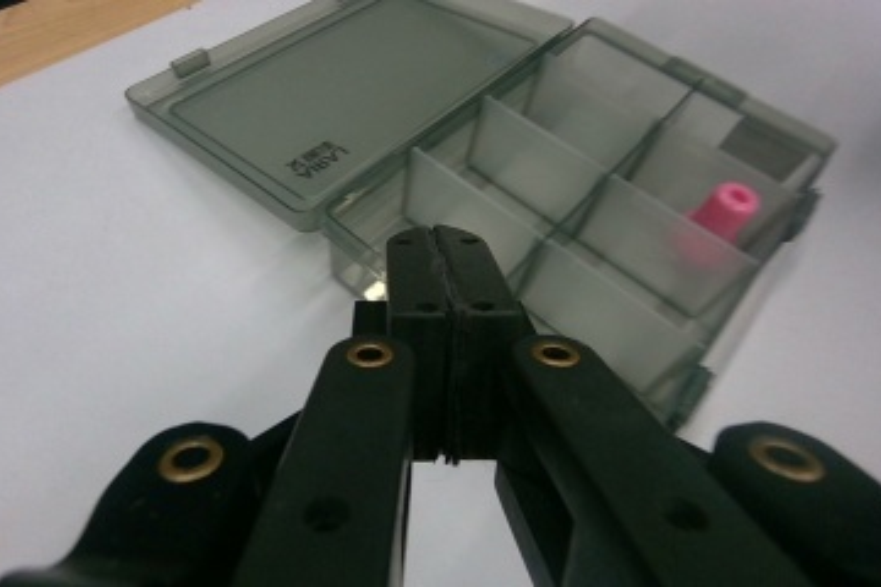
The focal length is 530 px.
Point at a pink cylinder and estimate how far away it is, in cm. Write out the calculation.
Pixel: (723, 206)
Endpoints: (710, 195), (745, 221)
Apparent span = sqrt((745 - 710)**2 + (221 - 195)**2) = 44 px
True span ~ 1.7 cm
Depth = focal length * true span / apparent span = 530 * 1.7 / 44 = 20.5 cm
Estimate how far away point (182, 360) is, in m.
0.200
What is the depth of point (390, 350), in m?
0.079
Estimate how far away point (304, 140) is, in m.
0.267
